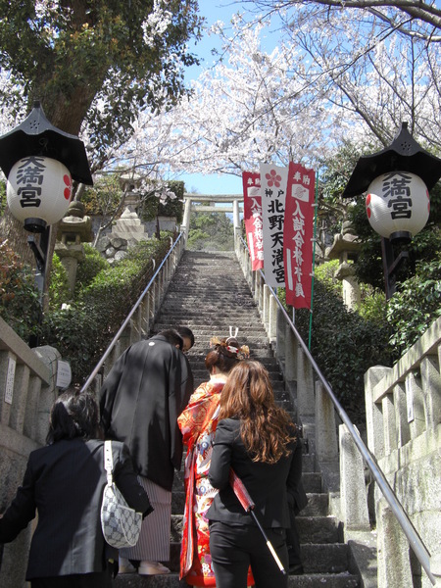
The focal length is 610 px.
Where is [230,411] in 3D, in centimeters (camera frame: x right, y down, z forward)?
(5, 62, 327)

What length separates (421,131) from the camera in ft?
38.7

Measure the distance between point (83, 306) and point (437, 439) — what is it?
17.2 feet

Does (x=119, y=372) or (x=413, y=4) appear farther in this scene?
(x=413, y=4)

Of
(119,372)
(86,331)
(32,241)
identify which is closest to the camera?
(119,372)

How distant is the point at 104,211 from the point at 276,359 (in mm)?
14759

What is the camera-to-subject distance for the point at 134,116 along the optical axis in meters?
10.3

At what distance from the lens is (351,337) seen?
698cm

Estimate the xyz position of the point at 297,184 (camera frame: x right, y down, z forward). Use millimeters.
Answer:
(1029, -1461, 8188)

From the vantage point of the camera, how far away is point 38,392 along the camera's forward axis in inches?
172

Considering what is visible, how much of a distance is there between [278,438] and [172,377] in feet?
3.88

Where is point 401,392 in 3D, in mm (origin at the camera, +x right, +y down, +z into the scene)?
(1340, 730, 4539)

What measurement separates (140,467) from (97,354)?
3698mm

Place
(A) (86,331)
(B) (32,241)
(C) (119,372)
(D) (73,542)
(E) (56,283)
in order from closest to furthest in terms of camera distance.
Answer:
(D) (73,542), (C) (119,372), (B) (32,241), (A) (86,331), (E) (56,283)

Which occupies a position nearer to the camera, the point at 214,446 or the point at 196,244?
the point at 214,446

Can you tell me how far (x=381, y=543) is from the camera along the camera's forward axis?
345cm

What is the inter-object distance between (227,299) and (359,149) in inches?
281

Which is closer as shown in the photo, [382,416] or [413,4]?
[382,416]

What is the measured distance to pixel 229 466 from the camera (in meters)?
3.13

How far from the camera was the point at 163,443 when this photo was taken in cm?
395

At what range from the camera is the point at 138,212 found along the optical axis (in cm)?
2441

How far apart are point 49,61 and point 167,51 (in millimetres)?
1960

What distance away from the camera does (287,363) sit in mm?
7605
